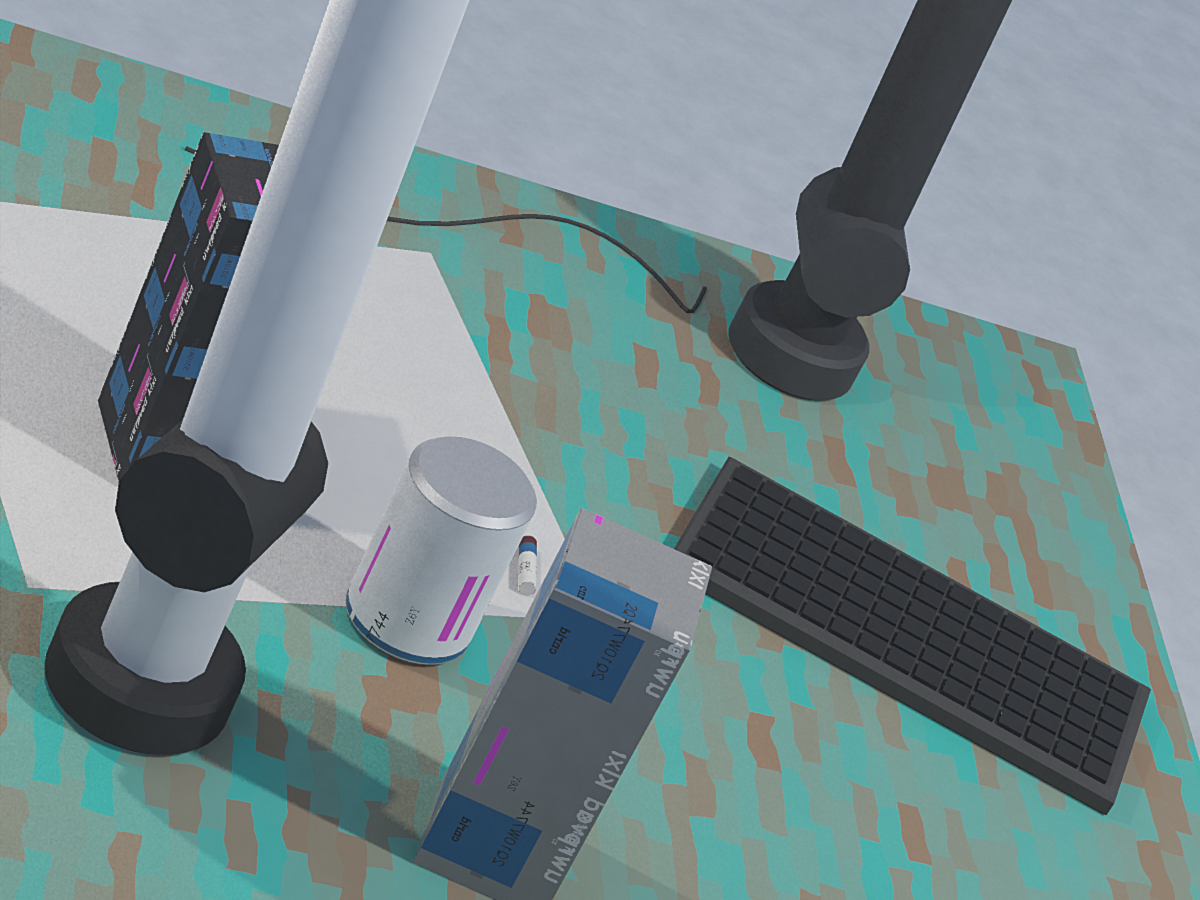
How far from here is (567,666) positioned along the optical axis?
164.2cm

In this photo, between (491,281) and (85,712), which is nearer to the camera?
(85,712)

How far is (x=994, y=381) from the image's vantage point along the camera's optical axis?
7.666 feet

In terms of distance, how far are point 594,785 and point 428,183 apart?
673mm

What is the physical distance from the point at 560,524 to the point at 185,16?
221.9cm

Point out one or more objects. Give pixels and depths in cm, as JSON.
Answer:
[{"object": "box", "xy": [564, 711], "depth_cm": 165.7}, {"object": "keyboard", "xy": [916, 634], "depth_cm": 203.2}]

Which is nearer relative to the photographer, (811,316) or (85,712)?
(85,712)

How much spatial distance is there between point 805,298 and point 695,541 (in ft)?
0.807

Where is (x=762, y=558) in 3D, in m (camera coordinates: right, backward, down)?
(0.098, -2.030, 0.066)

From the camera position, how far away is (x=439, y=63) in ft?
4.963

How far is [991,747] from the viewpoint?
6.543 feet

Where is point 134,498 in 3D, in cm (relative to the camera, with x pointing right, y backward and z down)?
(-22.7, -163.8, 2.4)

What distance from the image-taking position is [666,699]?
1915mm

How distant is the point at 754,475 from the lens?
2096 mm

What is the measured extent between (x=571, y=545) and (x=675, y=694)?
0.957 ft

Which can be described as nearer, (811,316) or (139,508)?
(139,508)

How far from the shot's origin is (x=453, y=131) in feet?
13.561

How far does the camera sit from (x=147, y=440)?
6.068 feet
